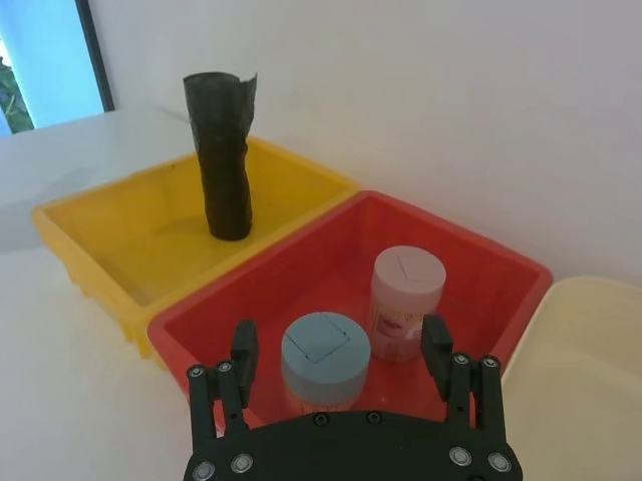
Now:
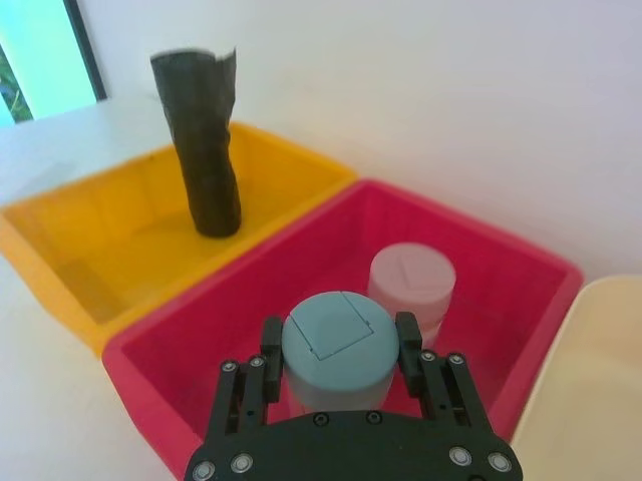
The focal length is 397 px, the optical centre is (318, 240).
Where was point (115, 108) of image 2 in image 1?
[127, 118]
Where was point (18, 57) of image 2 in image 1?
[19, 64]
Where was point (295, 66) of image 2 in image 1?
[303, 88]
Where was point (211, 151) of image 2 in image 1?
[230, 162]
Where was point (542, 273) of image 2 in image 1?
[517, 273]
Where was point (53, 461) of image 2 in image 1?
[97, 426]
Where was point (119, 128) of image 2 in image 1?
[133, 137]
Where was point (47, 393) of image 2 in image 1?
[86, 371]
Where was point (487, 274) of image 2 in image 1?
[471, 274]
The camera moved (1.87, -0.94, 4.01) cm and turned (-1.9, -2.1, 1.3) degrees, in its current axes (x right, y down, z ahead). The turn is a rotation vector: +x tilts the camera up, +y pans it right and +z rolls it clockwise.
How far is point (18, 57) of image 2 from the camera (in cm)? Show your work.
Same point in image 1: (19, 64)
Lens distortion: small
Corrected for the turn = (19, 64) rotated by (1.9, 2.1, -1.3) degrees = (33, 60)
Shift in x = 33 − 18 = 15 px
Pixels from centre = 33 − 318 = -285 px
Depth = (focal length × move right − pixels from centre × move ahead) / shift = (397 × 1.87 − (-285) × 4.01) / 15 = (742.39 − (-1142.85)) / 15 = 1885.24 / 15 = 125.7 cm
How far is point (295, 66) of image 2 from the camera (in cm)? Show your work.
Same point in image 1: (303, 88)
Lens distortion: small
Corrected for the turn = (303, 88) rotated by (1.9, 2.1, -1.3) degrees = (314, 73)
Shift in x = 314 − 295 = 19 px
Pixels from centre = 314 − 318 = -4 px
Depth = (focal length × move right − pixels from centre × move ahead) / shift = (397 × 1.87 − (-4) × 4.01) / 19 = (742.39 − (-16.04)) / 19 = 758.43 / 19 = 39.9 cm
